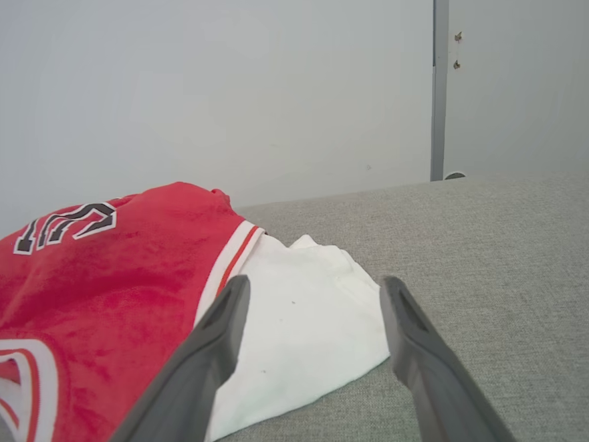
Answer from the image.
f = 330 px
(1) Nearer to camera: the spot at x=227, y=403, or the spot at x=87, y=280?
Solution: The spot at x=227, y=403, it seems.
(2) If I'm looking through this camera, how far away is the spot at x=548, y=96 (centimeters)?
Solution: Looks like 49.7 cm.
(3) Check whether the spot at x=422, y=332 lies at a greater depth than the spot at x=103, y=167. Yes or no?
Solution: No
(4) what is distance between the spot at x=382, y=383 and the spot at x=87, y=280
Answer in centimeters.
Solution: Somewhere around 18.5 cm.
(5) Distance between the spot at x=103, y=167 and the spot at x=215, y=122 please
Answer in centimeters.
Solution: Looks like 21.5 cm.
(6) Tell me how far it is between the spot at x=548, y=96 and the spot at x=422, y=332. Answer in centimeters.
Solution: Roughly 60.2 cm in a straight line.
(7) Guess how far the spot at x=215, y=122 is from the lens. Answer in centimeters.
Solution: 51.3 cm from the camera.
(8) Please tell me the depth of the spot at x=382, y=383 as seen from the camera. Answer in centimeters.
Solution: 16.2 cm or so.
